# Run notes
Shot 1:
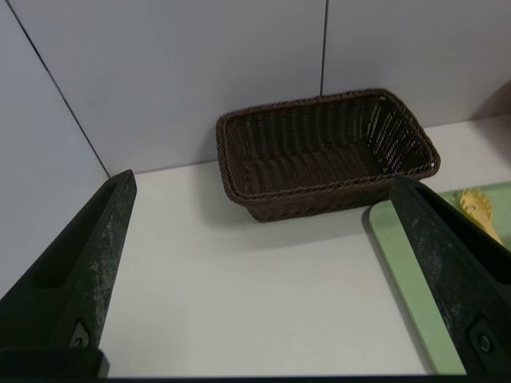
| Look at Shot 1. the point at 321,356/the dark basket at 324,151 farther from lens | The dark basket at 324,151. |
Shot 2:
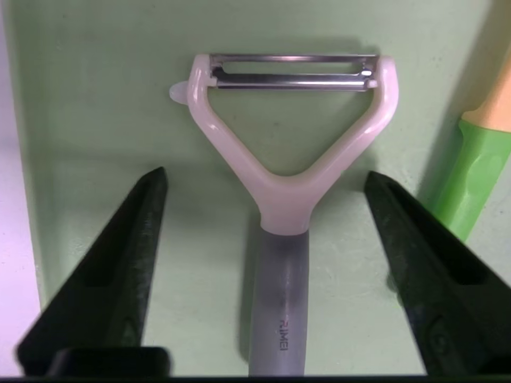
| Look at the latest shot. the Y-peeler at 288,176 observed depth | 12.4 centimeters. |
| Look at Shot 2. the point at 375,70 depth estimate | 10.8 centimeters. |
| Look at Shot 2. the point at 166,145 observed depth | 11.8 centimeters. |
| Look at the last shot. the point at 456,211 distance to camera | 12.0 centimeters. |
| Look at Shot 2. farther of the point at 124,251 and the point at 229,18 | The point at 229,18. |
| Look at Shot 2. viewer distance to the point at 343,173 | 12.5 centimeters. |
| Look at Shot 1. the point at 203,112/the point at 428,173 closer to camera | The point at 428,173. |
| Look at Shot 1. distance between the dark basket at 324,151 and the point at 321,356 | 34.5 centimeters. |
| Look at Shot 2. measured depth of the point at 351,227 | 13.4 centimeters. |
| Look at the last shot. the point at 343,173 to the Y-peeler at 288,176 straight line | 2.0 centimeters. |
